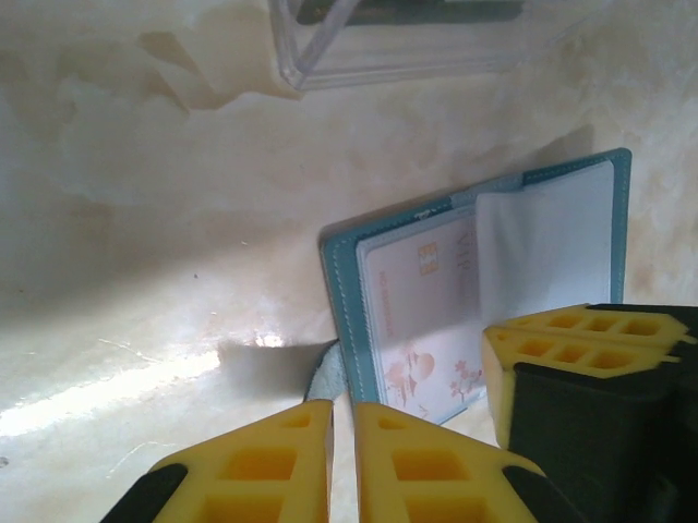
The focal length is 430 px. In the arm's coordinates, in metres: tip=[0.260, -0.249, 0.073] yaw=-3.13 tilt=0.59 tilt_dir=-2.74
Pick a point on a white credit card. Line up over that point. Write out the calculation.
White credit card: pixel (418, 275)
Where the gripper would land: (249, 330)
Error right in the picture ≈ 0.067 m
Error up in the picture ≈ 0.012 m
Picture right, in the arm's axes = (cos(yaw), sin(yaw)) = (cos(-3.13), sin(-3.13)) = (-1.000, -0.012)
Picture up, in the arm's axes = (-sin(yaw), cos(yaw)) = (0.012, -1.000)
Move = error right × picture right + error up × picture up = 0.067 × (-1.000, -0.012) + 0.012 × (0.012, -1.000) = (-0.067, -0.013) m
New position = tip + move = (0.260, -0.249) + (-0.067, -0.013) = (0.193, -0.262) m
Length of the move = √((-0.067)² + (-0.013)²) = 0.068 m
Lined up before moving (within 0.02 m)? 0.068 ≥ 0.02, so no
